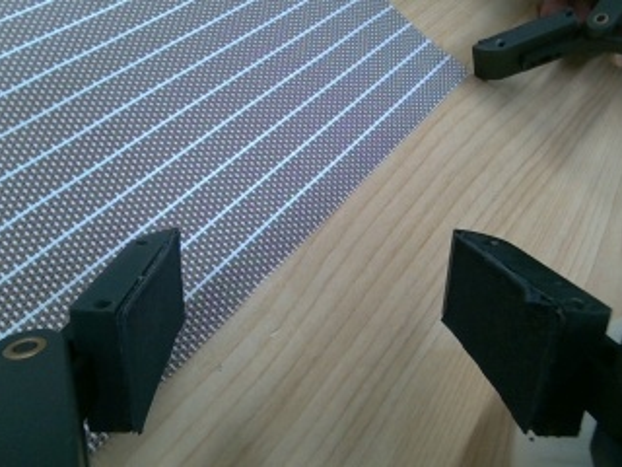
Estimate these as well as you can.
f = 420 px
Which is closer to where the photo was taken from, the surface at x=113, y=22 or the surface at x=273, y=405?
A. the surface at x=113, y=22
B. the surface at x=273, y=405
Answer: B
